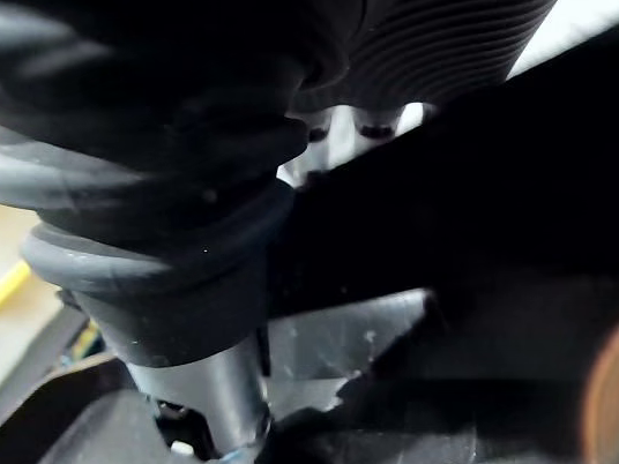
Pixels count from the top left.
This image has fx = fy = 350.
In the depth comparison of the surface at x=52, y=404 and the surface at x=535, y=404, the closer one is the surface at x=535, y=404.
The surface at x=43, y=40 is at a depth of 0.041 m.
For the surface at x=52, y=446 versus the surface at x=71, y=106, closer to the camera is the surface at x=71, y=106.
Measured from the camera, the surface at x=104, y=412 is 0.157 m away.
